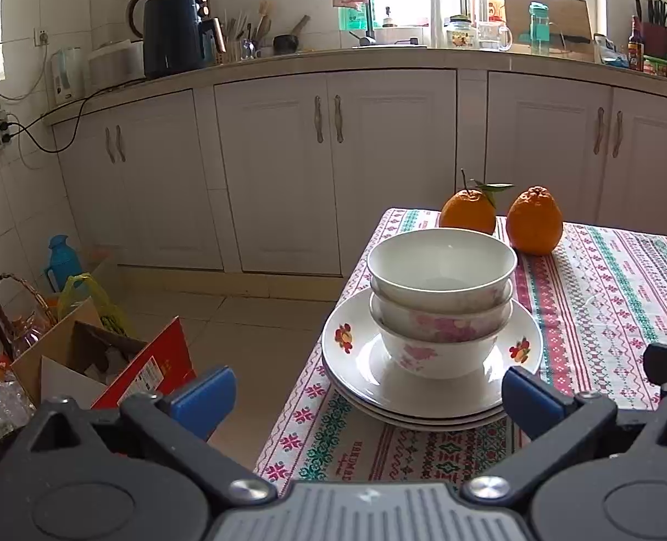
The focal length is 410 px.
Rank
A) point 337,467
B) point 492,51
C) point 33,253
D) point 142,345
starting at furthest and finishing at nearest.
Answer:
point 33,253 > point 492,51 > point 142,345 > point 337,467

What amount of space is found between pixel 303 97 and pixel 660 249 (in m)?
1.000

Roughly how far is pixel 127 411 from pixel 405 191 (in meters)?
1.183

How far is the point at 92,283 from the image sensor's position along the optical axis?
1090 mm

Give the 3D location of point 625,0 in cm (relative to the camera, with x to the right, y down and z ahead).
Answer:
(114.0, -110.4, 105.4)

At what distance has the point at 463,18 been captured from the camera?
1.240 m

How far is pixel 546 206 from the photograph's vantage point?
0.479 metres

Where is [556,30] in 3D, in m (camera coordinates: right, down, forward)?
(0.806, -0.902, 1.160)

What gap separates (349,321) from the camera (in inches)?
14.46

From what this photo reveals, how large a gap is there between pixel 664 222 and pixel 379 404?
1.304 m

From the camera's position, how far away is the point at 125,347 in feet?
2.764

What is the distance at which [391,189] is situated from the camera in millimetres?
1216

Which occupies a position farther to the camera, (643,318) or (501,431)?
(643,318)

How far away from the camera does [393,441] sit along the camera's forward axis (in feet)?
0.935

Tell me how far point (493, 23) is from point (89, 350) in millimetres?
1470

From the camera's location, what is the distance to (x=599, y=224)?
42.78 inches

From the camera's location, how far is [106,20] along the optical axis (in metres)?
1.438

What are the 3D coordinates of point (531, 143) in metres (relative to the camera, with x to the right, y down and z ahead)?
(0.561, -0.369, 1.039)

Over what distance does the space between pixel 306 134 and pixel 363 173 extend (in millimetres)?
210

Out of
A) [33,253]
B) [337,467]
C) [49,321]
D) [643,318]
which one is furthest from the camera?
[33,253]

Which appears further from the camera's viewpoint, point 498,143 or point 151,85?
point 151,85

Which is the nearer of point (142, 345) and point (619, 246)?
point (619, 246)

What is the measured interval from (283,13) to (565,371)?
5.404 feet
